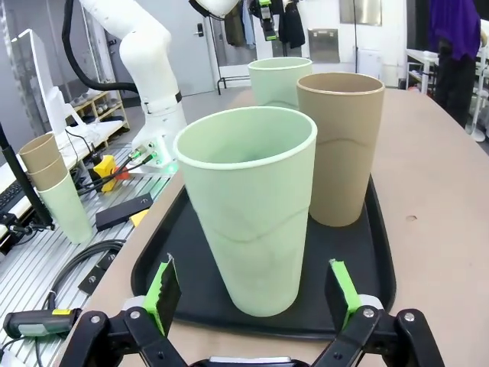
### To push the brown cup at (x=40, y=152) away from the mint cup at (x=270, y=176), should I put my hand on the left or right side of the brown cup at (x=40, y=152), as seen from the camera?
right

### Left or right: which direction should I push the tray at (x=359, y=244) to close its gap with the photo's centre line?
left

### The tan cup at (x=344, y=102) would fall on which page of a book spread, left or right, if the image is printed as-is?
right

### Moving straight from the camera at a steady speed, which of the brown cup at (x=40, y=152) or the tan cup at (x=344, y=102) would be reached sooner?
the tan cup

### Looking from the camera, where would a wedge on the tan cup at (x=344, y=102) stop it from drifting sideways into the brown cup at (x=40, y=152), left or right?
left

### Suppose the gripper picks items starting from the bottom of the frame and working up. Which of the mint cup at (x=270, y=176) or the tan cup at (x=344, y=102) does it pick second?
the tan cup

